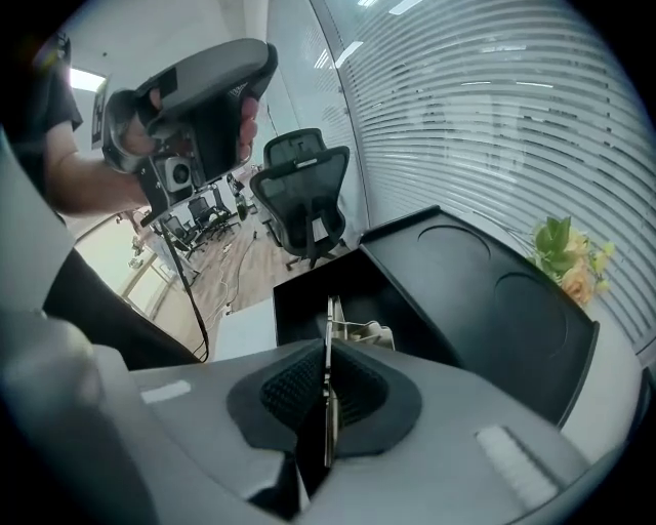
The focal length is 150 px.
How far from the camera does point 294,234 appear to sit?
3.344ft

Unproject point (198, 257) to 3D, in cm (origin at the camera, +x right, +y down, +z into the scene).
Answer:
(-296.7, -5.0, 291.2)

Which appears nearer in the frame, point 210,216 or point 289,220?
point 289,220

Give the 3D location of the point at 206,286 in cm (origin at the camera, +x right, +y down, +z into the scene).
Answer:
(-181.3, 39.3, 193.2)

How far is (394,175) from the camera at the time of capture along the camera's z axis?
1.922 feet

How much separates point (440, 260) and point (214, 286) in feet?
8.060

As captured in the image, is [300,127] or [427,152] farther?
[300,127]

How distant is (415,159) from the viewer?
443 mm

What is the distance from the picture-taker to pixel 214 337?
3.994 ft

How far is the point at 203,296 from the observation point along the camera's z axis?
1.764m

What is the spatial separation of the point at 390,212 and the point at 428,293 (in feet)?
2.324

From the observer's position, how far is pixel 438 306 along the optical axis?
117 mm

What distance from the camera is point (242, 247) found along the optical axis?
8.184 feet

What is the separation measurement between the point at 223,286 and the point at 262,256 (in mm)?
660

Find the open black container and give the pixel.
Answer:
[306,303]

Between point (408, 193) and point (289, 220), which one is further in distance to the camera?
point (289, 220)

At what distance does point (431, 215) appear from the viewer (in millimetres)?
196

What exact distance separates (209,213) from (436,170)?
14.818ft
